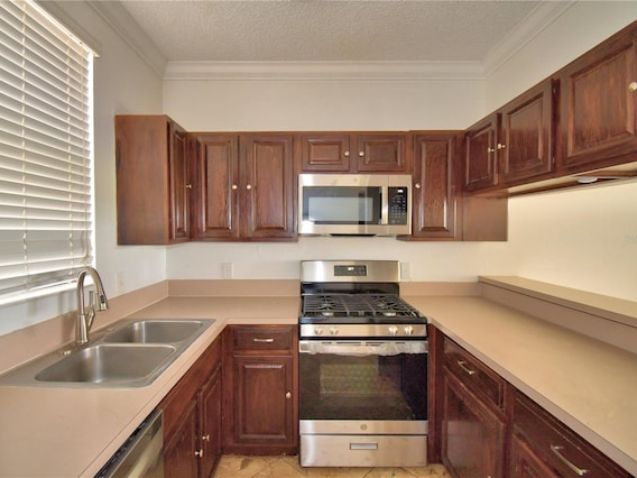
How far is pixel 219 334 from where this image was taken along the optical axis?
177cm

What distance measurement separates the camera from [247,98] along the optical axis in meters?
2.42

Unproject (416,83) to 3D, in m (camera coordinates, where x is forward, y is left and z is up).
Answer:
(2.46, -0.76, 1.21)

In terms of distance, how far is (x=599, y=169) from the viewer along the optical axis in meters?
1.21

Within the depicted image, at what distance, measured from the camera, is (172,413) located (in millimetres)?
1150

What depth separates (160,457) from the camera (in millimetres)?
1039

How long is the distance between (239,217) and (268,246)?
1.27ft

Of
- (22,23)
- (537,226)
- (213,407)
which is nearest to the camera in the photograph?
(22,23)

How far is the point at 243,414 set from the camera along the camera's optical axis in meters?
1.89

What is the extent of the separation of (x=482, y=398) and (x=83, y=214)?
2082 millimetres

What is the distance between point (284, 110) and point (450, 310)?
189 cm

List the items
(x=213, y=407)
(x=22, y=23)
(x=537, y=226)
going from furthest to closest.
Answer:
(x=537, y=226)
(x=213, y=407)
(x=22, y=23)

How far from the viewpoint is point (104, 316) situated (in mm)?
1605

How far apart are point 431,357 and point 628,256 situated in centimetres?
106

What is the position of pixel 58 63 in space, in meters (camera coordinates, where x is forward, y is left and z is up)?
(1.34, 1.16, 0.79)

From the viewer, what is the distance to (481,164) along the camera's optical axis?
1981 millimetres

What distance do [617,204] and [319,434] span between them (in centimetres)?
197

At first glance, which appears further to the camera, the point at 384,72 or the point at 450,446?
the point at 384,72

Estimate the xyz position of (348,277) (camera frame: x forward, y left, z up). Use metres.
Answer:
(2.40, -0.22, -0.30)

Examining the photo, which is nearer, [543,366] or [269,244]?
[543,366]

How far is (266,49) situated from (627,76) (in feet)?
6.46

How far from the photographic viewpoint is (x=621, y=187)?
1.51 meters

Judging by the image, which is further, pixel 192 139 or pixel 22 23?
pixel 192 139
